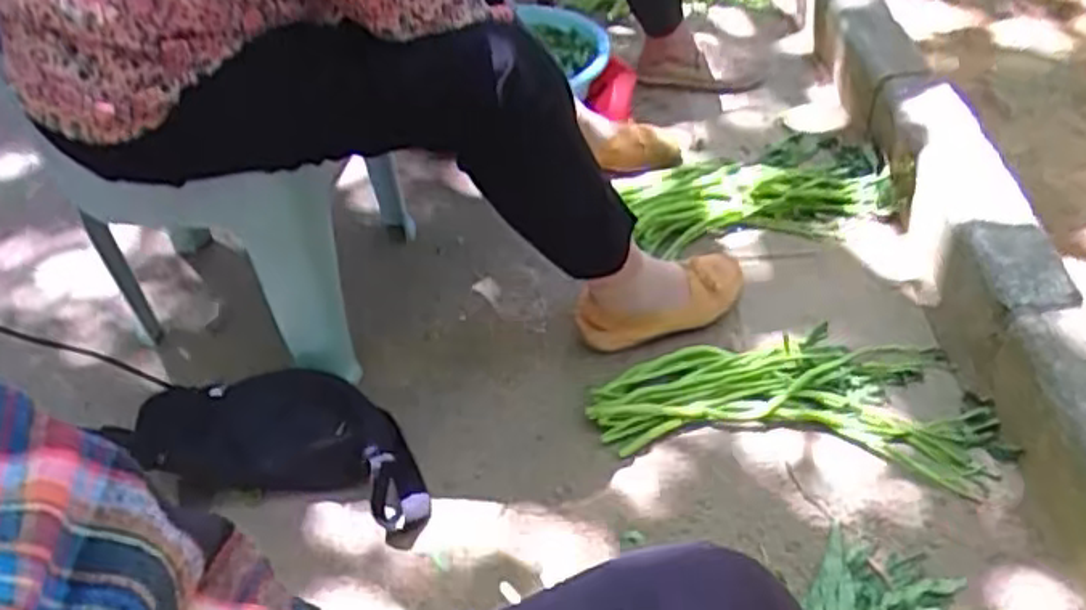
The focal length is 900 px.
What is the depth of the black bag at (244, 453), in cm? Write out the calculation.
Edges: (100, 428), (425, 522)
Real size ≈ 37.8 cm
Apparent size = √((425 − 100)² + (522 − 428)²) = 338 px
Depth = focal length × real size / apparent size = 900 × 37.8 / 338 = 100.7 cm
